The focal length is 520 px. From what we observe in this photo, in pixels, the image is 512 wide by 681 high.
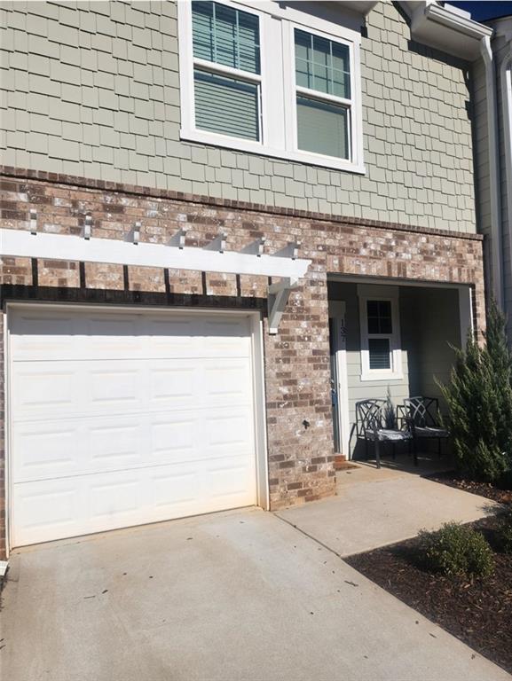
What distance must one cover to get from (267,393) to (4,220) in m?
3.05

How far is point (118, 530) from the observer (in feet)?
16.6

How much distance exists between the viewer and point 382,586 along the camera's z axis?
3.99 m

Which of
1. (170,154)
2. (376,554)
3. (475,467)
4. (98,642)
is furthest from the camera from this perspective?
(475,467)

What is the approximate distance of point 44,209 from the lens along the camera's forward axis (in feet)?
15.8

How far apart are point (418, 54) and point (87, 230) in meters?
5.53

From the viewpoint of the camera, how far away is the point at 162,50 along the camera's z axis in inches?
215

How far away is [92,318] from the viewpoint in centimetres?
509

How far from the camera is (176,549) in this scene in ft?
15.2

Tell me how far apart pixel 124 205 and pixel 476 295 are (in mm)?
5071

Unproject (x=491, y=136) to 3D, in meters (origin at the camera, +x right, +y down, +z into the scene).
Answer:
(3.30, -2.87, 7.36)

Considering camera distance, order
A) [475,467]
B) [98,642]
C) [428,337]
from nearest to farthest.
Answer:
[98,642] < [475,467] < [428,337]

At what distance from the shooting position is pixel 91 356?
5.05m

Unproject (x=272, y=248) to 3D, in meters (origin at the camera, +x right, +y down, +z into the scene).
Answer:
(0.19, -1.04, 5.94)

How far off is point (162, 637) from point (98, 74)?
16.3 feet

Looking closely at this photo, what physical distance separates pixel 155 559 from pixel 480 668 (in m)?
2.55

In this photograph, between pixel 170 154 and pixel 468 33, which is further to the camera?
pixel 468 33

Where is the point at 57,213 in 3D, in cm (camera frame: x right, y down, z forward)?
(-184, -118, 485)

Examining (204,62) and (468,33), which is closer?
(204,62)

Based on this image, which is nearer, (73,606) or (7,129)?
(73,606)

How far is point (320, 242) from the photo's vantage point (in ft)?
20.5

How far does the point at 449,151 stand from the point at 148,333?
16.5 feet

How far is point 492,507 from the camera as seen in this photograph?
5.71m
